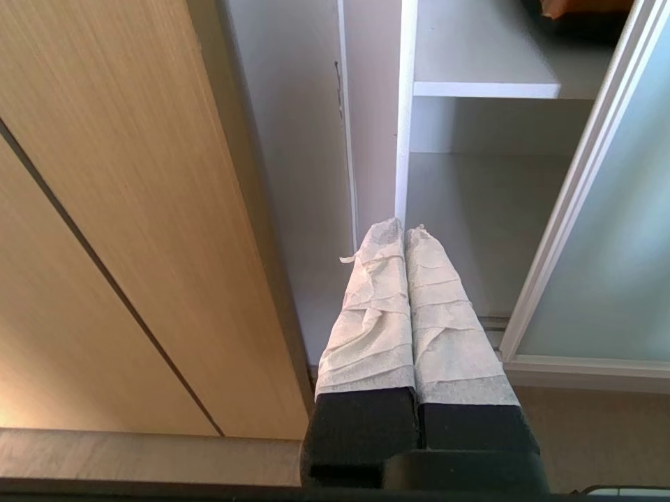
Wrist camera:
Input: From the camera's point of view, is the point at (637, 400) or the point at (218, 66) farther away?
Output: the point at (637, 400)
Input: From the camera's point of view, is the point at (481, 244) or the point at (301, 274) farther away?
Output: the point at (481, 244)
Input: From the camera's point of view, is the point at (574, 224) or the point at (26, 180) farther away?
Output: the point at (574, 224)
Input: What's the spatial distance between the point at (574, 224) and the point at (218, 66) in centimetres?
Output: 44.9 centimeters
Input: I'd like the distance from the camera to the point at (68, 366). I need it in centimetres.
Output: 49.2 centimeters
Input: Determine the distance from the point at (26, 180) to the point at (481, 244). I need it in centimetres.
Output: 80.1 centimeters
